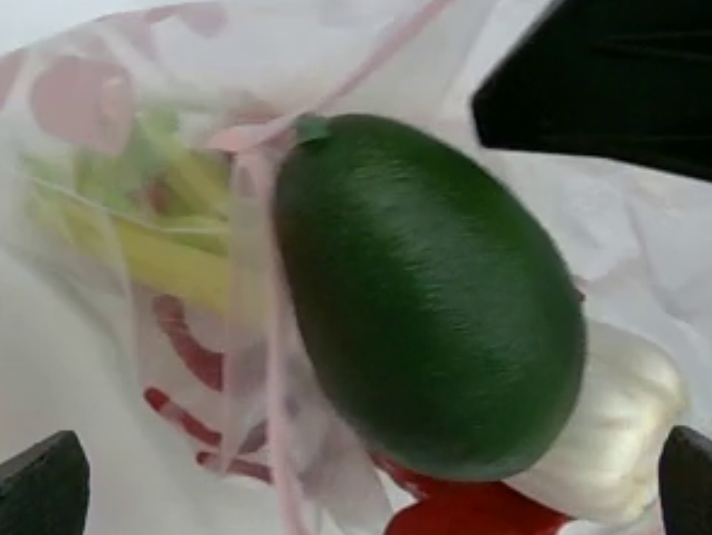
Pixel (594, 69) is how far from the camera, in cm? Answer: 17.8 cm.
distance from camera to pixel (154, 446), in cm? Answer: 42.0 cm.
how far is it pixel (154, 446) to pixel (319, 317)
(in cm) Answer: 27.1 cm.
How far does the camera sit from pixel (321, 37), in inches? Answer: 20.3 in.
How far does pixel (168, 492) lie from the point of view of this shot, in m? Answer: 0.415 m.
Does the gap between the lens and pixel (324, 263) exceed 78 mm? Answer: Yes.
